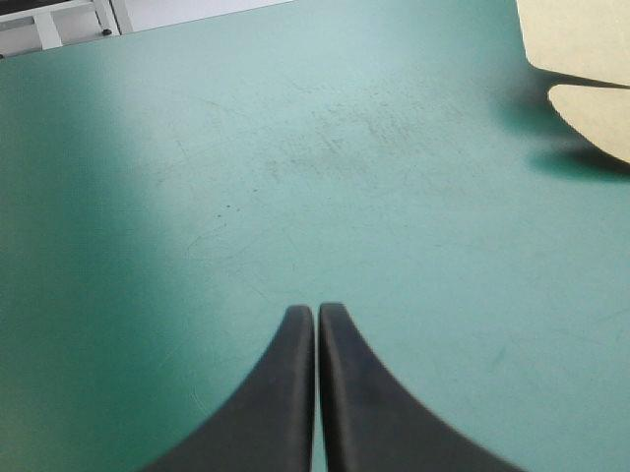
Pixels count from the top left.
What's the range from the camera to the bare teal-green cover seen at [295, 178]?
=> Looking through the camera, the bare teal-green cover seen at [295, 178] is about 0.455 m away.
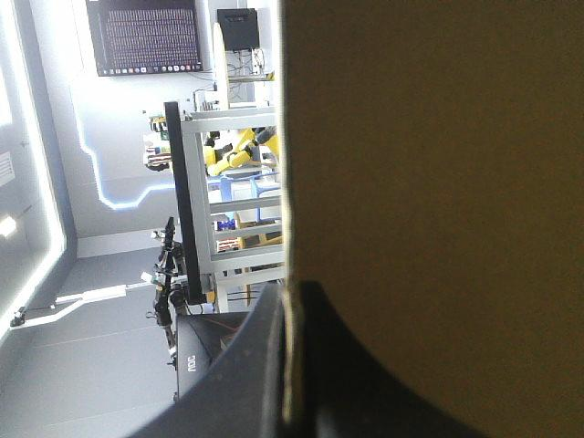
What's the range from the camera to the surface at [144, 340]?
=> Looking through the camera, the surface at [144, 340] is about 3.922 m away.
